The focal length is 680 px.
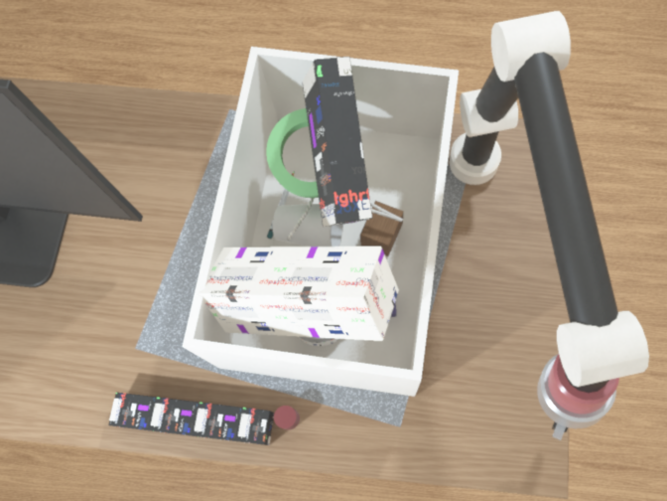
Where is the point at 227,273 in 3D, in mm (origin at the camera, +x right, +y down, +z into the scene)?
(-118, 26, 766)

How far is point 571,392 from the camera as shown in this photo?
62.3 cm

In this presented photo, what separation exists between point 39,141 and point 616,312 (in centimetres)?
55.6

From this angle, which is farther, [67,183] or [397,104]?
[397,104]

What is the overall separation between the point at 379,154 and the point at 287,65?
0.196 metres

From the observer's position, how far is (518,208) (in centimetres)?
94.1

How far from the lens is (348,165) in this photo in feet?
2.415

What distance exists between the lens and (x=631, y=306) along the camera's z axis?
65.48 inches

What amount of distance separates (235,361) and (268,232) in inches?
8.48

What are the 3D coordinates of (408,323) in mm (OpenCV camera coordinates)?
(100, 98, 900)

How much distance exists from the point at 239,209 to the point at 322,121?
0.186 meters

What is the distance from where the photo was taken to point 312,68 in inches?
29.59

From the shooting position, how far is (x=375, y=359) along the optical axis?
2.917 ft

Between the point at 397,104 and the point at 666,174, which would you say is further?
the point at 666,174

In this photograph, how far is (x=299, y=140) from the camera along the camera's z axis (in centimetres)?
99.5

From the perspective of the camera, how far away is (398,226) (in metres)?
0.906

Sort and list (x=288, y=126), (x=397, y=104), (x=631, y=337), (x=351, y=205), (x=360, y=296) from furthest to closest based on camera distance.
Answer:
(x=397, y=104) > (x=288, y=126) > (x=351, y=205) > (x=360, y=296) > (x=631, y=337)
